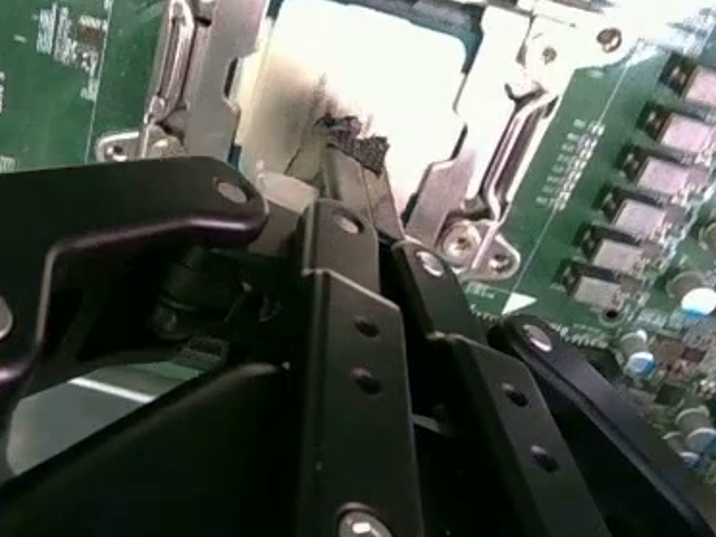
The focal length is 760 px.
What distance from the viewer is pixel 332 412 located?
0.252 feet

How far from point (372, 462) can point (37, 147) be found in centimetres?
13.2

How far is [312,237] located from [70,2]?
85 millimetres

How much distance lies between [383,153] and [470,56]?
0.085 feet

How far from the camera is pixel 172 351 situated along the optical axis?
11.0cm

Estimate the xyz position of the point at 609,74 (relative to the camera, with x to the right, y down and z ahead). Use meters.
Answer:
(0.052, -0.041, 0.162)

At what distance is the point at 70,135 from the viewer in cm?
16.9

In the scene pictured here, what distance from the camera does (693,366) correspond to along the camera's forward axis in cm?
20.4

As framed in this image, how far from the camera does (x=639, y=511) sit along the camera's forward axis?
0.102 metres

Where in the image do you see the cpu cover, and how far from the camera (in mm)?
(210, 31), 149 mm

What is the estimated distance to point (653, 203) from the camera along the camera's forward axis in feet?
0.565

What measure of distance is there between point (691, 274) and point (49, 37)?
15.7 centimetres

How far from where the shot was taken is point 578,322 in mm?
197

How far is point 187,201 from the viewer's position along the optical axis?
0.344 ft

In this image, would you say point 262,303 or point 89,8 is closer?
point 262,303

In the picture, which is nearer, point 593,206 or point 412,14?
point 412,14

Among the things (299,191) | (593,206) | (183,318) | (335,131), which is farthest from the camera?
(593,206)

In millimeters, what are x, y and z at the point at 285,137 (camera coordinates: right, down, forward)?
(-16, -28, 161)
